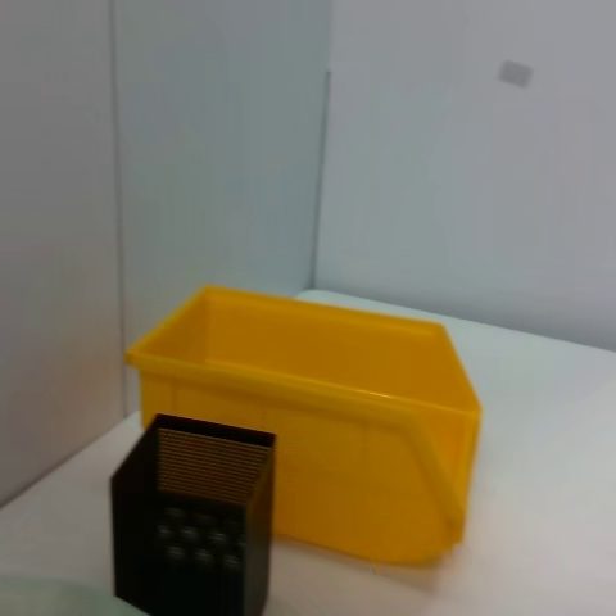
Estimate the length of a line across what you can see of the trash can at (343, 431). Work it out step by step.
Physical span ≈ 23.5 cm
Edges: (139, 398), (474, 453)
Span in the image = √((474 - 139)² + (453 - 398)²) = 339 px
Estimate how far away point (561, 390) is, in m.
0.73
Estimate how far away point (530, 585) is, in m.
0.49
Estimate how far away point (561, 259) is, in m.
0.86
